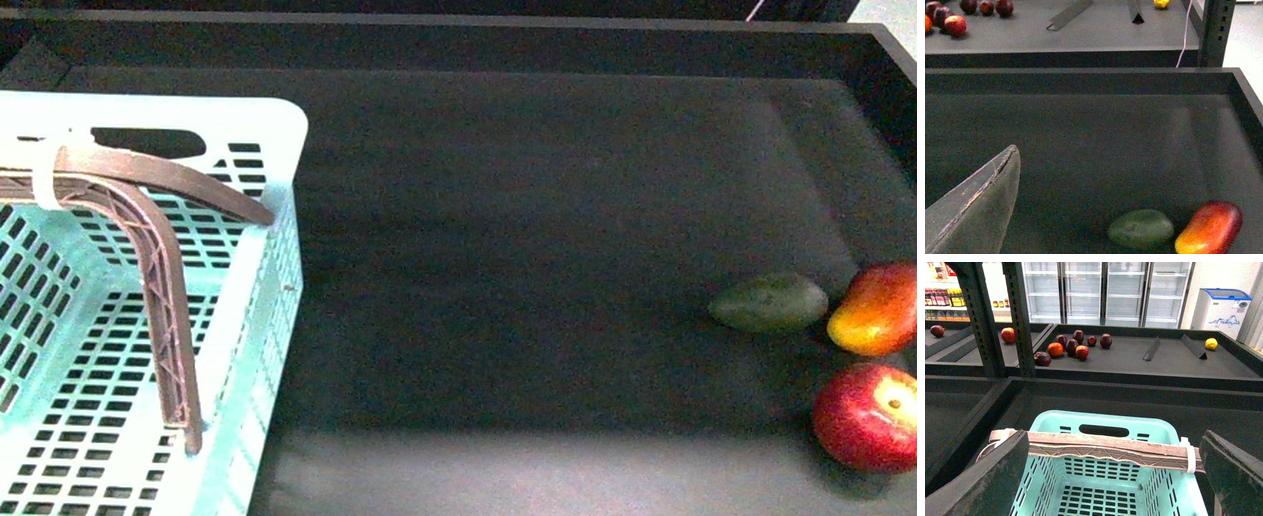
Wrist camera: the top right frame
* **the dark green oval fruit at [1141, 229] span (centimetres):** 10.1
